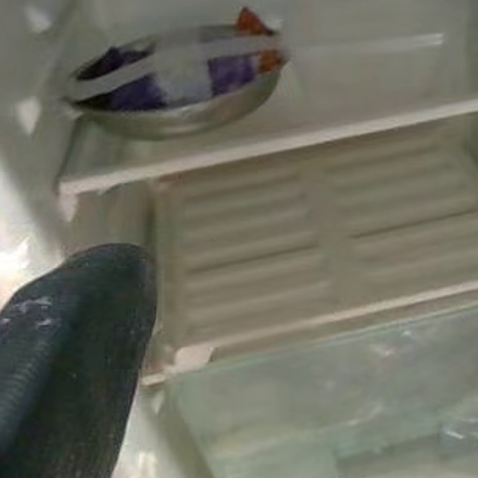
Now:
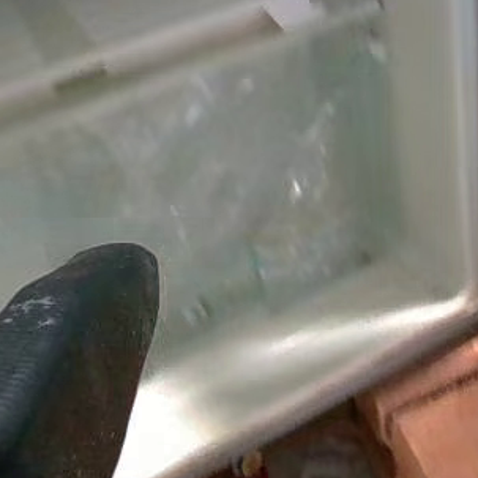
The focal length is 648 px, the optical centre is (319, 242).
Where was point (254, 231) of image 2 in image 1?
[446, 407]
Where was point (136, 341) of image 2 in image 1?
on the gripper
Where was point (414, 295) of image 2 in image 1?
out of view
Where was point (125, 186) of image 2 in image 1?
[365, 376]
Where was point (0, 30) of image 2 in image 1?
[296, 228]
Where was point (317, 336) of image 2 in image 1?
out of view
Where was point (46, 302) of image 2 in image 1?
on the gripper
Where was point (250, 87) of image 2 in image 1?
[476, 324]
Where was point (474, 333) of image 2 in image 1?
out of view
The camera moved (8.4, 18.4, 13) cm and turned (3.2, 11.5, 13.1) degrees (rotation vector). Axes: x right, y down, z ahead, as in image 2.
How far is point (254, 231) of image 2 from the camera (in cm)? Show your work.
In image 1: (446, 407)
Lens distortion: small
With the camera's turn undone = (446, 407) rotated by (-3.2, -11.5, -13.1) degrees = (354, 423)
Disparity in y = 423 - 231 = 192 px
Pixels from centre = 423 - 242 = 181 px
Depth = (focal length * move down - pixels from centre * move ahead) / disparity = (648 * 18.4 - 181 * 13) / 192 = (11923.2 - 2353) / 192 = 9570.2 / 192 = 49.8 cm
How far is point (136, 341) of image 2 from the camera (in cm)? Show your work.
In image 1: it moves with the camera, so can't triangulate
Depth ~ 9.1 cm
